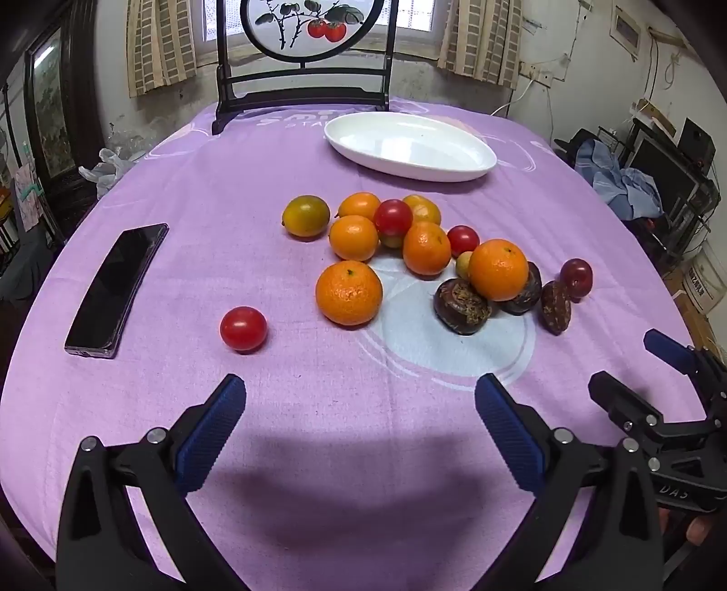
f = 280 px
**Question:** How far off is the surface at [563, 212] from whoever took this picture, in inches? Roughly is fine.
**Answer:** 13 inches

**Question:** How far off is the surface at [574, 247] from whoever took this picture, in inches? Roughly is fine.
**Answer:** 11 inches

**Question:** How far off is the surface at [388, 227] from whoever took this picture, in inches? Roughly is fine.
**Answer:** 8 inches

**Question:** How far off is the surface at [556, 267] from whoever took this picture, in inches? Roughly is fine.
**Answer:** 10 inches

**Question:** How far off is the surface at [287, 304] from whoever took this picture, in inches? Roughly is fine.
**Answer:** 8 inches

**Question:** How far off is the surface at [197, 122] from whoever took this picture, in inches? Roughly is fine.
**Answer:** 18 inches

